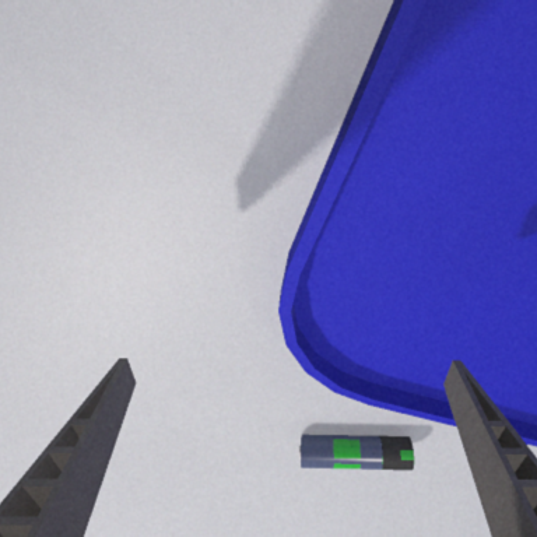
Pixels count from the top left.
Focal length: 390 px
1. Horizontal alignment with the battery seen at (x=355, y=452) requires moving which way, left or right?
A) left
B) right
B
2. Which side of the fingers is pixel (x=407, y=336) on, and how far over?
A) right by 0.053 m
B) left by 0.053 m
A
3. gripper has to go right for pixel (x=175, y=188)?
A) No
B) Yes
A
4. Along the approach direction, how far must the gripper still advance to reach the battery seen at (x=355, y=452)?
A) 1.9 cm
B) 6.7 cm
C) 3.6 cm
C
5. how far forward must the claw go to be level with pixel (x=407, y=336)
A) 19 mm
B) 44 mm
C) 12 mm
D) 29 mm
B
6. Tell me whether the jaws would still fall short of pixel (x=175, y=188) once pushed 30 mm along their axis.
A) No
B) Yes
B
